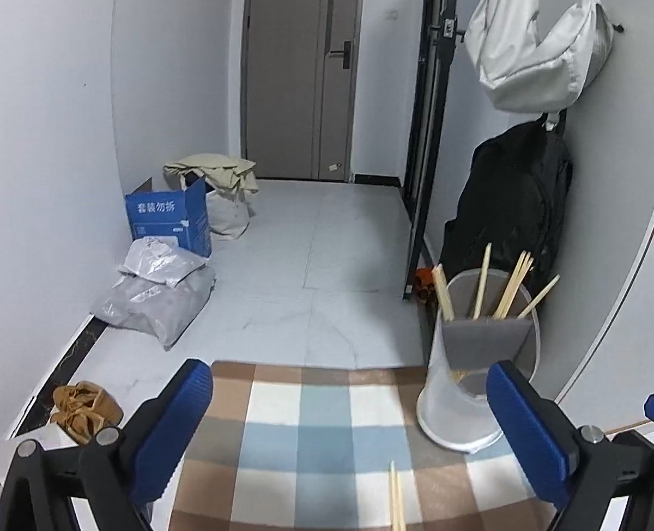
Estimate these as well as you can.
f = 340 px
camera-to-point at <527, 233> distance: 455 mm
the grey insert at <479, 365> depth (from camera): 317 mm
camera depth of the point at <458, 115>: 1055 mm
